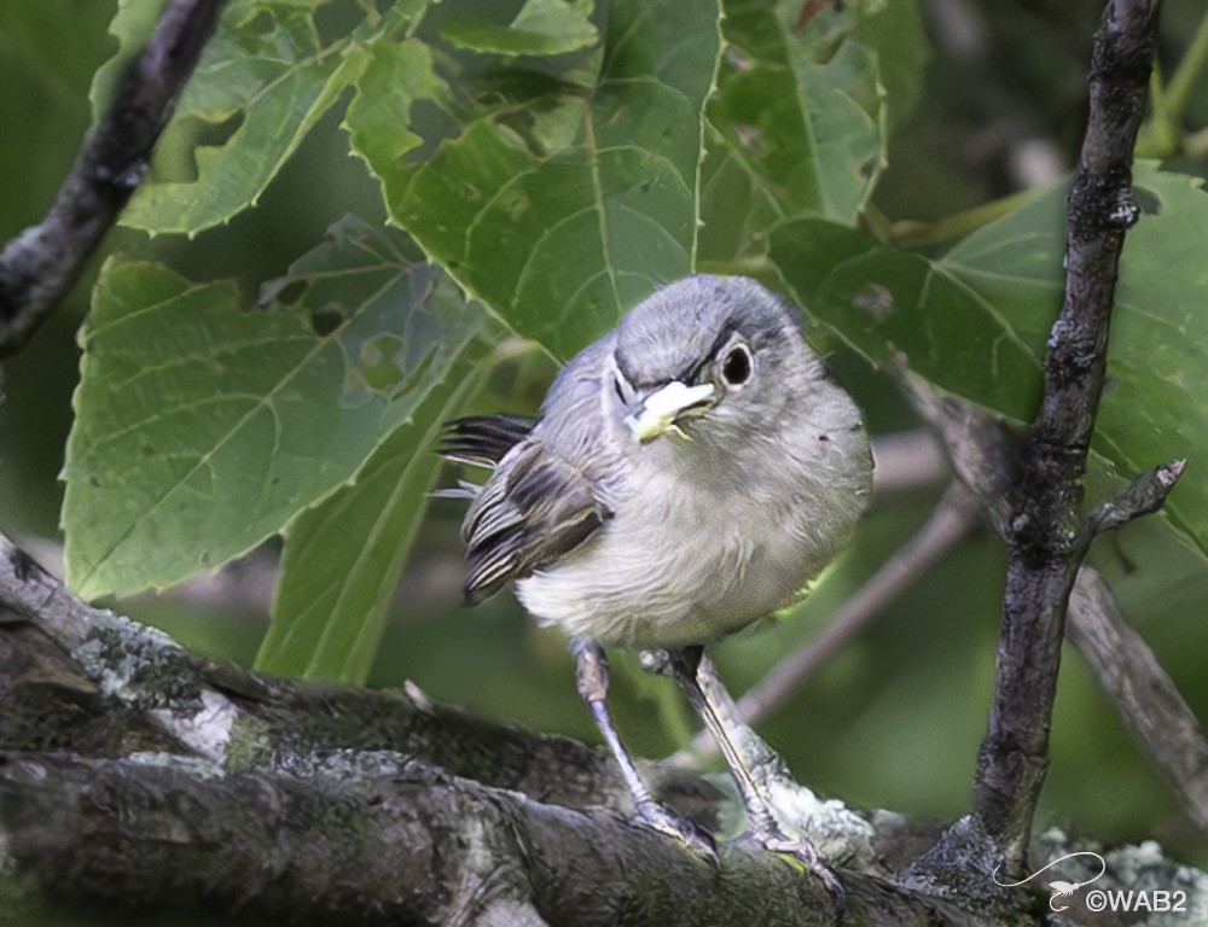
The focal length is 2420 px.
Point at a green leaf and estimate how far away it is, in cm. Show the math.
Pixel: (240, 401)
Edges: (63, 517), (436, 270)
Size in the image = sqrt((436 - 63)^2 + (517 - 270)^2) = 447 px
True size: about 5.1 cm
Distance = focal length * true size / size in the image = 2420 * 5.1 / 447 = 27.6 cm
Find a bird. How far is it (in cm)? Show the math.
Pixel: (668, 501)
Edges: (639, 815), (707, 274)
Size in the image = sqrt((707 - 639)^2 + (815 - 274)^2) = 545 px
True size: about 5.9 cm
Distance = focal length * true size / size in the image = 2420 * 5.9 / 545 = 26.2 cm
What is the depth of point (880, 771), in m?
0.359
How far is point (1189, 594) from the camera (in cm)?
32.6
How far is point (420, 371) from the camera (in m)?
0.277
